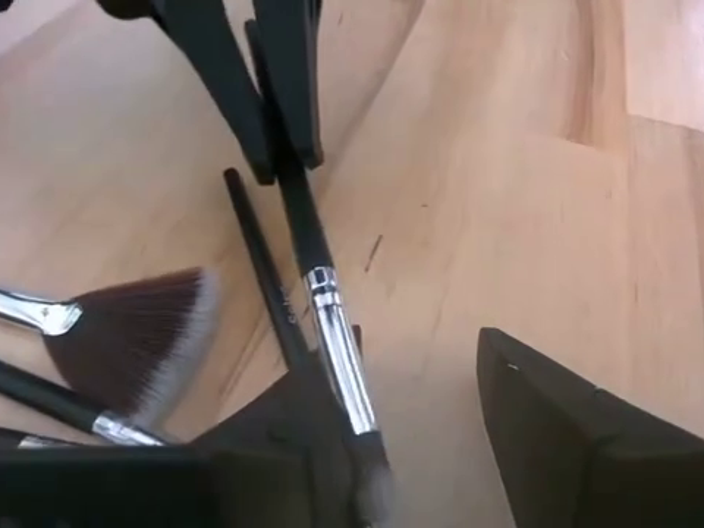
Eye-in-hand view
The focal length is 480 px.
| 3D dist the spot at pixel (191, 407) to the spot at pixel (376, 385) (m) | 0.043 |
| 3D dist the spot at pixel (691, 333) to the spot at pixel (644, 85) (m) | 0.115 |
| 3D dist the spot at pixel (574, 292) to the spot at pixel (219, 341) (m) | 0.096 |
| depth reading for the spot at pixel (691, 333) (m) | 0.123 |
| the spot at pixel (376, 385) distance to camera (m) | 0.113 |
